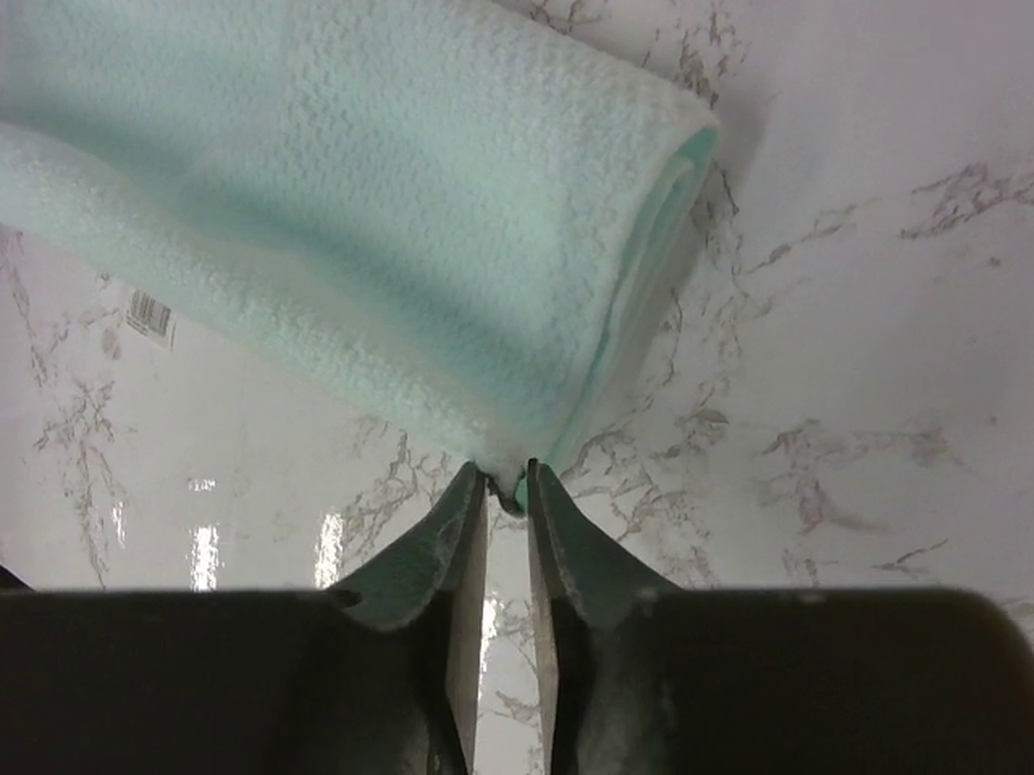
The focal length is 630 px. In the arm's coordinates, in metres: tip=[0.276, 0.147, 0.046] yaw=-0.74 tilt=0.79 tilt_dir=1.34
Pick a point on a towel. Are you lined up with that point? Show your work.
Towel: at (425, 201)
Spot straight below the gripper: (511, 473)
Offset right in the image ≈ -0.035 m
Offset up in the image ≈ 0.066 m
Image right, in the arm's axes = (cos(yaw), sin(yaw)) = (cos(-0.74), sin(-0.74)) = (0.738, -0.674)
Image up, in the arm's axes = (-sin(yaw), cos(yaw)) = (0.674, 0.738)
Move = offset right × image right + offset up × image up = -0.035 × (0.738, -0.674) + 0.066 × (0.674, 0.738) = (0.019, 0.072) m
Goal = tip + move = (0.276, 0.147) + (0.019, 0.072) = (0.295, 0.219) m
Length of the move = √(0.019² + 0.072²) = 0.074 m
Lined up (within 0.02 m)? 0.074 ≥ 0.02, so no
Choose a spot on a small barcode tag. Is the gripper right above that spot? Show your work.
Small barcode tag: at (149, 315)
Spot straight below the gripper: (511, 473)
Offset right in the image ≈ -0.178 m
Offset up in the image ≈ 0.030 m
Image right, in the arm's axes = (cos(yaw), sin(yaw)) = (cos(-0.74), sin(-0.74)) = (0.738, -0.674)
Image up, in the arm's axes = (-sin(yaw), cos(yaw)) = (0.674, 0.738)
Move = offset right × image right + offset up × image up = -0.178 × (0.738, -0.674) + 0.030 × (0.674, 0.738) = (-0.111, 0.142) m
Goal = tip + move = (0.276, 0.147) + (-0.111, 0.142) = (0.165, 0.289) m
Length of the move = √((-0.111)² + 0.142²) = 0.180 m
Lined up (within 0.02 m)? 0.180 ≥ 0.02, so no
